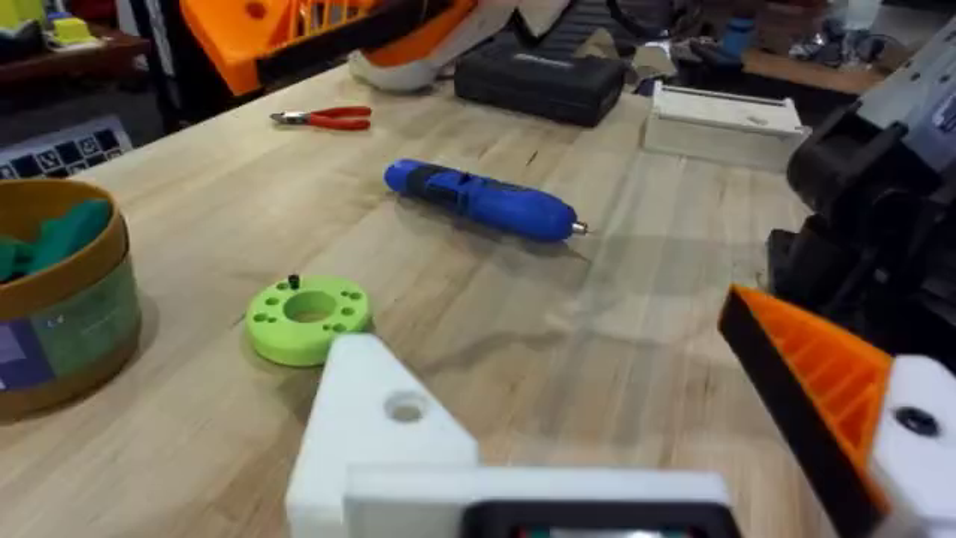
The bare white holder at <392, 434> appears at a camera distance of 119 mm.
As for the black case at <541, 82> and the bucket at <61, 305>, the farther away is the black case.
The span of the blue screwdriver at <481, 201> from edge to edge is 43 mm.
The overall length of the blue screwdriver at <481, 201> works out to 217 mm.
